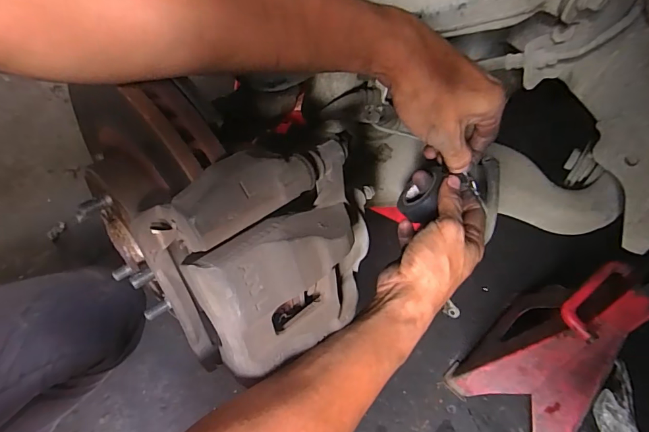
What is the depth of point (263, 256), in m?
0.24
